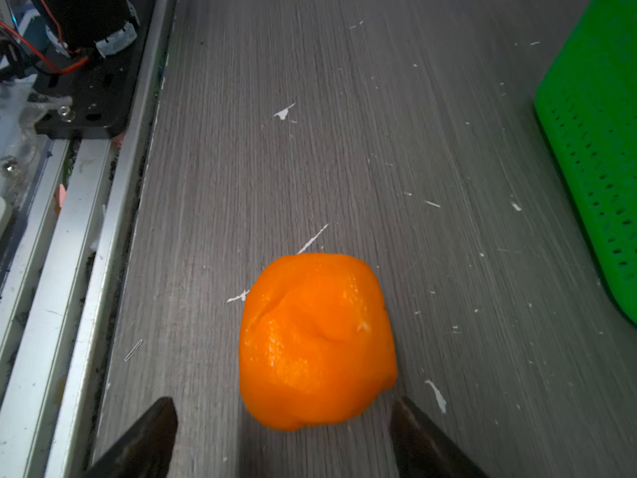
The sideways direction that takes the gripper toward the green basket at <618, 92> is right.
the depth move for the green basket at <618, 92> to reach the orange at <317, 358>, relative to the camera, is closer
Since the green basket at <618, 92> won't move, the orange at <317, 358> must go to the right in the image to meet it.
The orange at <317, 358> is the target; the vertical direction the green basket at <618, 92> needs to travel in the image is down.
